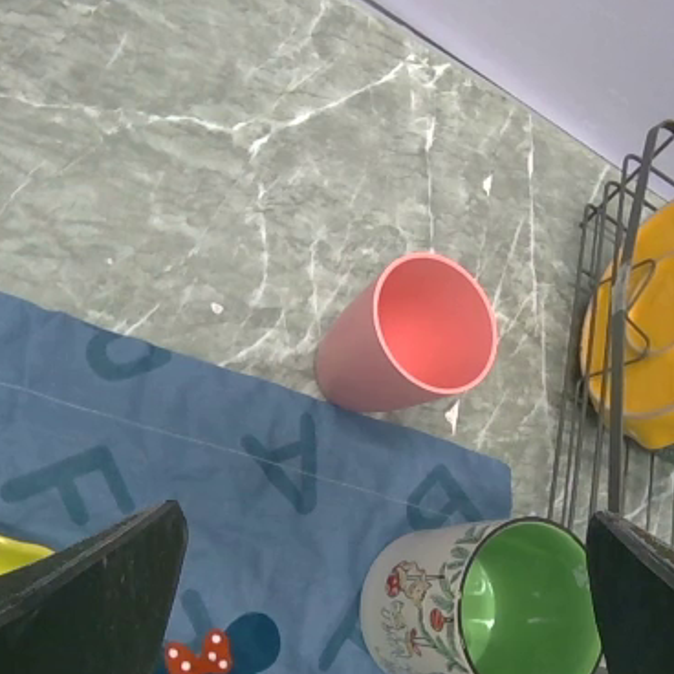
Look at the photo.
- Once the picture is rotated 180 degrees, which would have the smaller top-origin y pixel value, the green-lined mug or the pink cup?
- The green-lined mug.
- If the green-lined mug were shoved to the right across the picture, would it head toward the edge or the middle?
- The edge.
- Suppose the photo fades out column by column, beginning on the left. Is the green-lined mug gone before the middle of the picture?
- No.
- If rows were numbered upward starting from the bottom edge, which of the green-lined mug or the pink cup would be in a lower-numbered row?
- The green-lined mug.
